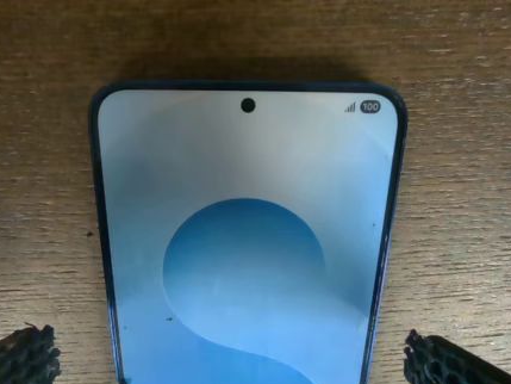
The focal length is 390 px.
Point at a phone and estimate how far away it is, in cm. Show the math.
Pixel: (248, 167)
Endpoints: (103, 255), (386, 255)
Apparent size = 386 - 103 = 283 px
Actual size ≈ 7.5 cm
Distance = focal length * actual size / apparent size = 390 * 7.5 / 283 = 10.3 cm
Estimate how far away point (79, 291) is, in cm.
11.5
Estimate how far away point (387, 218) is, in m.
0.099
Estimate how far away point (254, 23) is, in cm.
9.3
